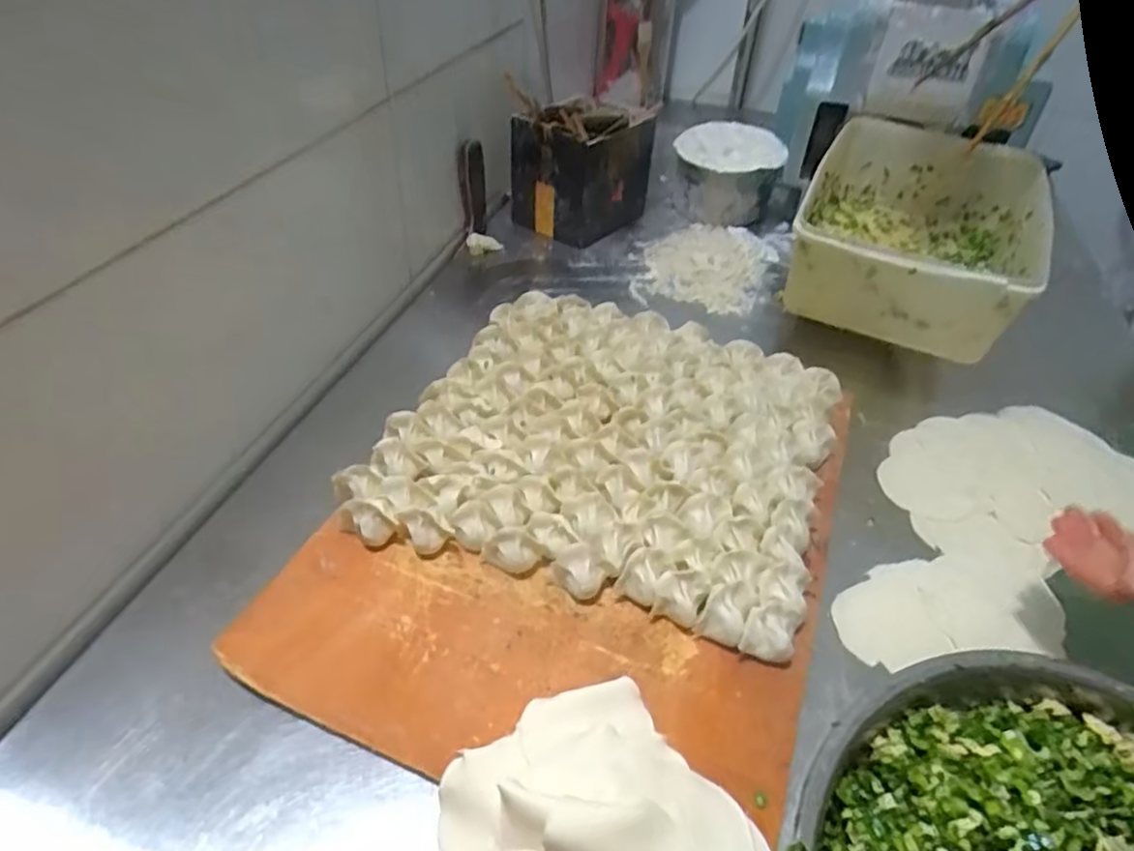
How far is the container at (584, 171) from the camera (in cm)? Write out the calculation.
Endpoints: (510, 178), (649, 178)
Physical size ≈ 17.8 cm
Size in the image = 649 - 510 = 139 px
Focal length ≈ 680 px
Depth = focal length * physical size / size in the image = 680 * 17.8 / 139 = 87.1 cm
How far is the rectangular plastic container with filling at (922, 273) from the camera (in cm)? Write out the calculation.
Endpoints: (796, 210), (1050, 274)
Physical size ≈ 27.1 cm
Size in the image = sqrt((1050 - 796)^2 + (274 - 210)^2) = 262 px
Depth = focal length * physical size / size in the image = 680 * 27.1 / 262 = 70.3 cm
